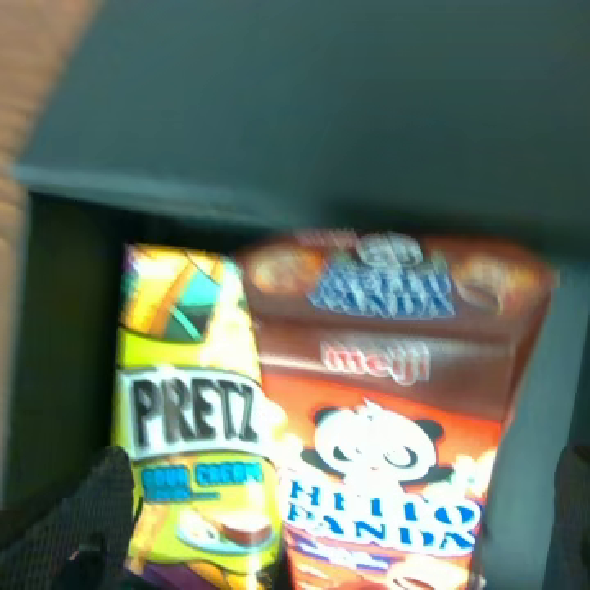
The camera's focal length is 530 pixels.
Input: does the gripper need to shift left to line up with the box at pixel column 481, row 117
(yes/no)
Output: no
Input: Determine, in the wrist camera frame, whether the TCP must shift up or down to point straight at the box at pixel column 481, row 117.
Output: up
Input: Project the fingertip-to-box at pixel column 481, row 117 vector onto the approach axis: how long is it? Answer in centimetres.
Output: 8.9
